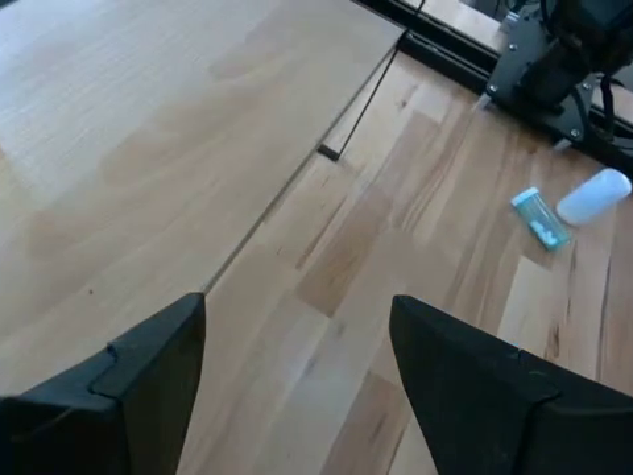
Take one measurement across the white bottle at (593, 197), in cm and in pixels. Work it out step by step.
Actual size ≈ 3.3 cm
Edges: (584, 184), (603, 211)
Apparent size = √((603 − 584)² + (211 − 184)²) = 33 px
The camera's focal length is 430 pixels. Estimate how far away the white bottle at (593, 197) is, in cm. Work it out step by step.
Distance = focal length × actual size / apparent size = 430 × 3.3 / 33 = 43.0 cm
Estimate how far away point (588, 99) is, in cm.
49.6
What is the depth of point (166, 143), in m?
0.22
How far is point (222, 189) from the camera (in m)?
0.21
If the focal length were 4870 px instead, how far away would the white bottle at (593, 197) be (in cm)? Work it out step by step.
Distance = focal length × actual size / apparent size = 4870 × 3.3 / 33 = 487.0 cm
